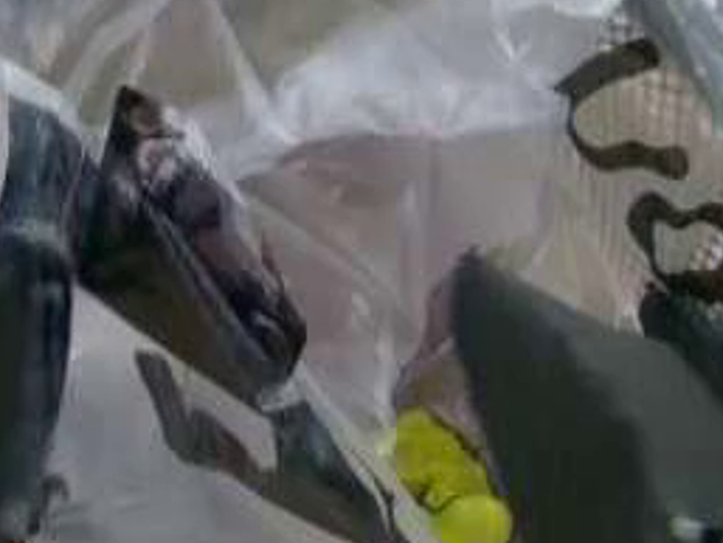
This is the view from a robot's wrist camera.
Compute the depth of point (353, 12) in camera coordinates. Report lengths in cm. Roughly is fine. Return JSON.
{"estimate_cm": 19}
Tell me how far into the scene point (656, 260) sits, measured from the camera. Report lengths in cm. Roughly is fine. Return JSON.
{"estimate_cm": 22}
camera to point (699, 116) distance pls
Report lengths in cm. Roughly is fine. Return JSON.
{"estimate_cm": 21}
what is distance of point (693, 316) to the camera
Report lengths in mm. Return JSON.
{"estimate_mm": 217}
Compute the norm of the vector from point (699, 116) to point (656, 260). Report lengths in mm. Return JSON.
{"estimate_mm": 26}
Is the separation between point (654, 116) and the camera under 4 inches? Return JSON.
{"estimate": false}
